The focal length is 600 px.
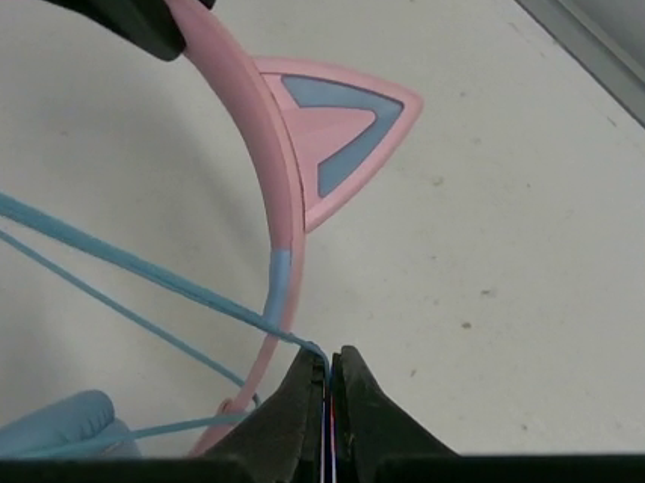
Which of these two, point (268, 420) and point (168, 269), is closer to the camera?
point (268, 420)

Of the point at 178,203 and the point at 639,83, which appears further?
the point at 639,83

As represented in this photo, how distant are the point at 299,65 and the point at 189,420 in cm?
23.9

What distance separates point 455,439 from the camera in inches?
13.49

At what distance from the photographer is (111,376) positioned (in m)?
0.365

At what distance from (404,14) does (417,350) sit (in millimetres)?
286

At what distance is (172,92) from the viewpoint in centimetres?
46.4

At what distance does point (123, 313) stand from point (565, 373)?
11.03 inches

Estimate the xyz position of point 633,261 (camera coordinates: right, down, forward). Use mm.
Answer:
(209, 14, 391)

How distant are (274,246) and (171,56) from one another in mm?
67

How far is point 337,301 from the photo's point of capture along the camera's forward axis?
15.12 inches

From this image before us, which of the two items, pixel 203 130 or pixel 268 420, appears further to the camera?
pixel 203 130

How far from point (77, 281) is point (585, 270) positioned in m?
0.334

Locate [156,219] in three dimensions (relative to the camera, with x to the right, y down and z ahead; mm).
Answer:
(-115, -15, 414)

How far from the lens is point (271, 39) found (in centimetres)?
48.6

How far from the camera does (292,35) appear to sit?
19.17 inches

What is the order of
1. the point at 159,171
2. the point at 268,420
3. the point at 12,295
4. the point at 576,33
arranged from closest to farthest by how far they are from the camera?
the point at 268,420 < the point at 12,295 < the point at 159,171 < the point at 576,33

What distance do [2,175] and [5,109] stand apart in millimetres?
61

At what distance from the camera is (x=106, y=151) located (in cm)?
44.1

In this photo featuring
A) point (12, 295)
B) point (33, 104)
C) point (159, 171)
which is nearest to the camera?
point (12, 295)

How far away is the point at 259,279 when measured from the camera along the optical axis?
0.392 m

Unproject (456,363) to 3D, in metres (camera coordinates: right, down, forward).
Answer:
(0.083, 0.075, 0.363)

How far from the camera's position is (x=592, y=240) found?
399mm
